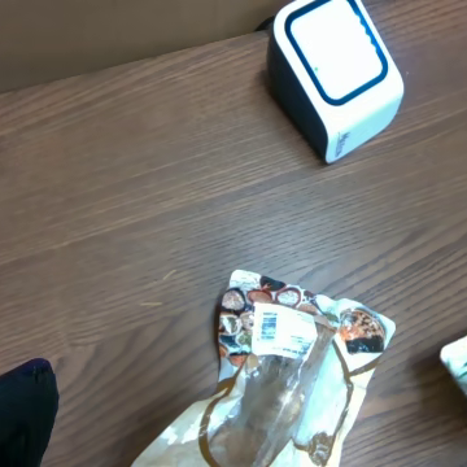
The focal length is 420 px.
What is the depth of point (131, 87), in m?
0.41
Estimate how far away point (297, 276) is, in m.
0.37
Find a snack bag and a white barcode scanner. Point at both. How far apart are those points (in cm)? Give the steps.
Snack bag: pixel (304, 341), depth ≈ 31.9 cm
White barcode scanner: pixel (336, 79), depth ≈ 35.1 cm
Offset in the image plane ≈ 21.2 cm
Depth offset = 35.1 − 31.9 = 3.2 cm
Total distance = √(offset in the image plane² + depth offset²) = √(21.2² + 3.2²) = 21.4 cm
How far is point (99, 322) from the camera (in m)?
0.35
